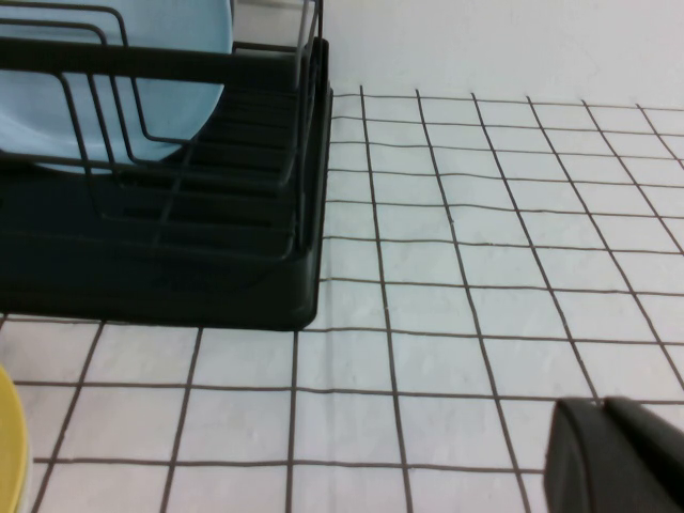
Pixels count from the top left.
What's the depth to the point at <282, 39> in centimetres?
58.1 cm
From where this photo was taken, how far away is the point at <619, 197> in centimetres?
50.0 cm
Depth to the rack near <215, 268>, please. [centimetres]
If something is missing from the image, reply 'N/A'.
34.8 cm
